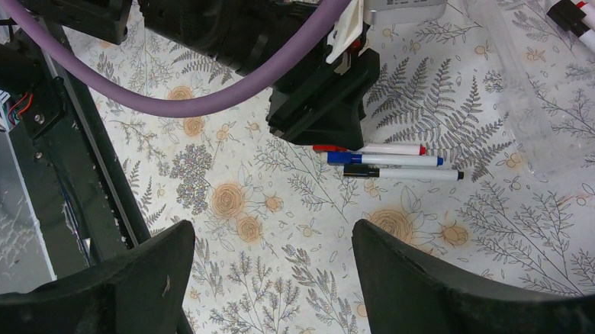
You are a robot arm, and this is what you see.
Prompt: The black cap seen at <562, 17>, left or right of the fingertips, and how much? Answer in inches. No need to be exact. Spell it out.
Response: nine inches right

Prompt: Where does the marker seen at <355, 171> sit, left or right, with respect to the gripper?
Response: right

